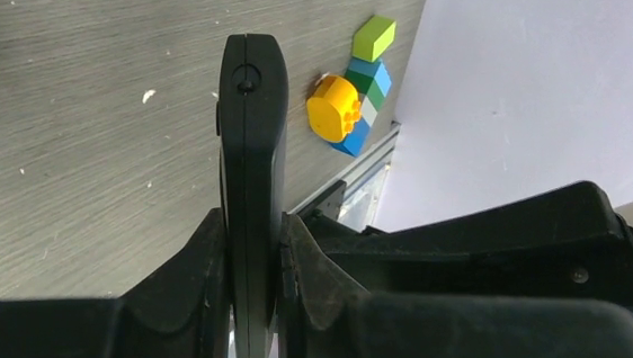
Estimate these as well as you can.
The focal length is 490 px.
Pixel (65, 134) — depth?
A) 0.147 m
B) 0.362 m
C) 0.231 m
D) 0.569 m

C)

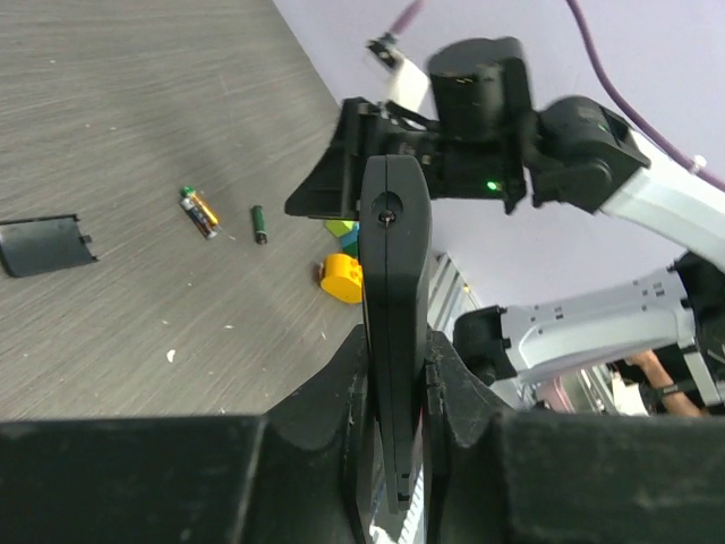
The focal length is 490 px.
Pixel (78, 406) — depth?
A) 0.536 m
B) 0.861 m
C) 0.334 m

C)

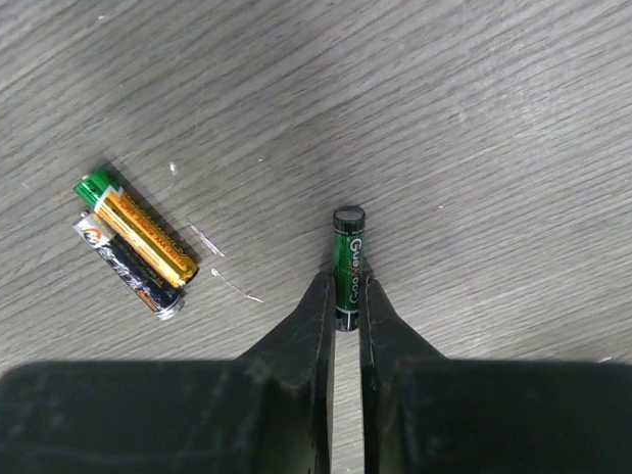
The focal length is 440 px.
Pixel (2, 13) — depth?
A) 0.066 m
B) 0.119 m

B)

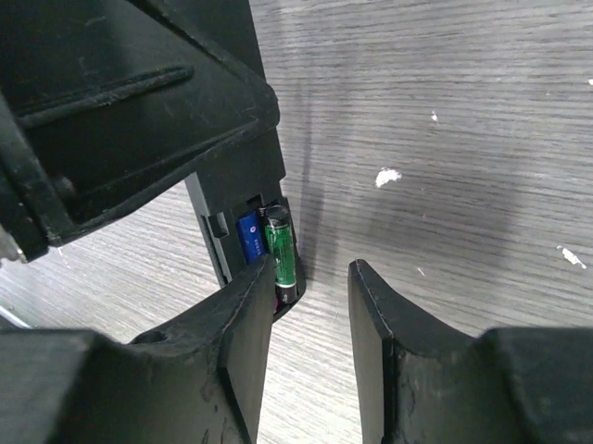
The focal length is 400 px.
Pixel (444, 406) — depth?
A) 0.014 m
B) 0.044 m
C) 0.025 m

B)

